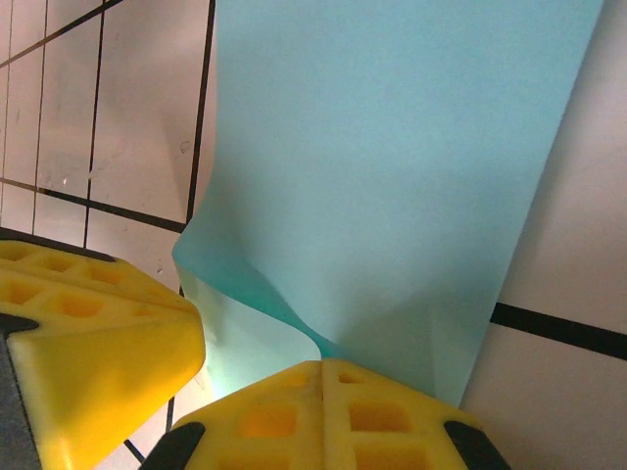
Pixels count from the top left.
Measured from the camera, the spot at pixel [34, 392] is 7.0cm away.
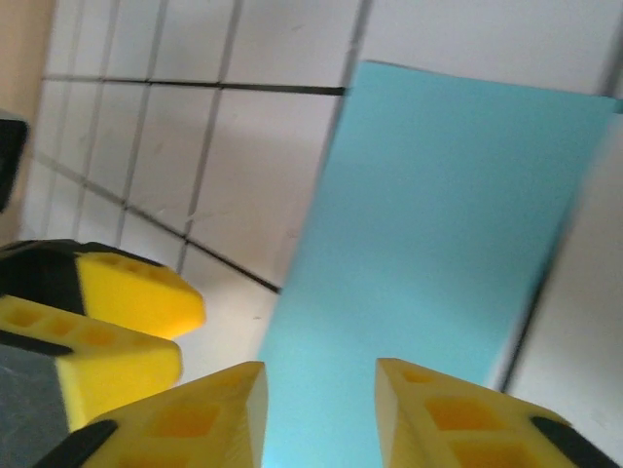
Measured from the camera, the spot at pixel [220, 405] is 6.9cm away.
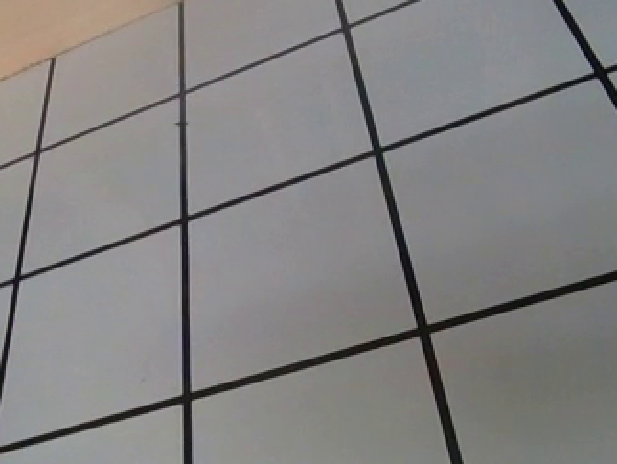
Measured from the camera, the spot at pixel [257, 190] is 36.4cm away.
